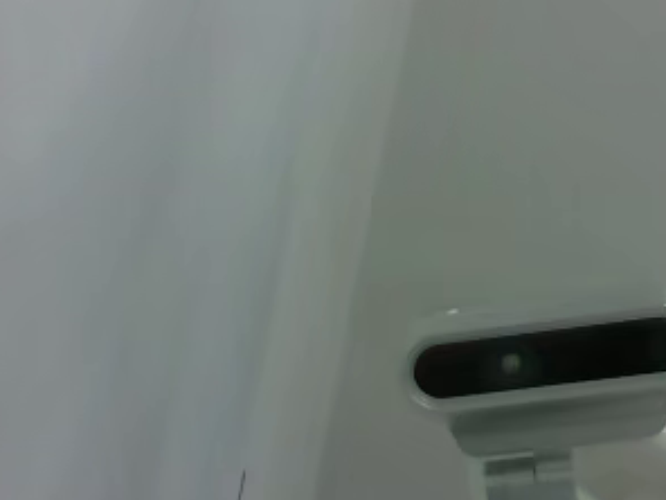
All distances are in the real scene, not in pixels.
Input: Determine the distance from point (394, 411) to point (280, 102). No need to be exact. Use a full sentence.
Output: The estimated distance from point (280, 102) to point (394, 411) is 0.5 meters.
Input: Give me the depth of point (280, 102). No need to be exact. Use a full sentence.
Output: The depth at point (280, 102) is 1.3 meters.
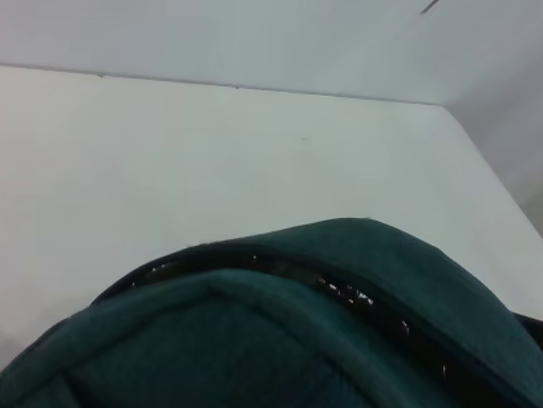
Input: Determine the distance from point (501, 39) to point (495, 161). No need to be exact. Use a full sentence.
Output: The estimated distance from point (495, 161) to point (501, 39) is 0.5 meters.
Input: Give me the depth of point (353, 182). No need to be exact. Use a full sentence.
Output: The depth at point (353, 182) is 0.6 meters.
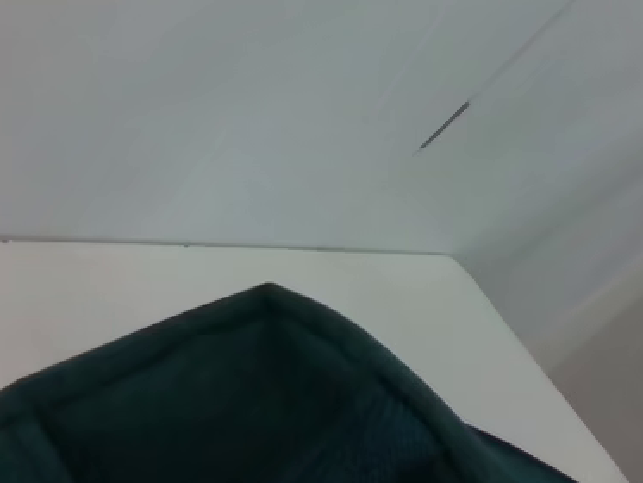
Input: Determine the distance from point (7, 345) to point (383, 230). No need to be exact. Use a full sentence.
Output: The estimated distance from point (383, 230) to point (7, 345) is 0.3 meters.
Input: Give me the depth of point (383, 230). No need to be exact. Use a full sentence.
Output: The depth at point (383, 230) is 0.7 meters.
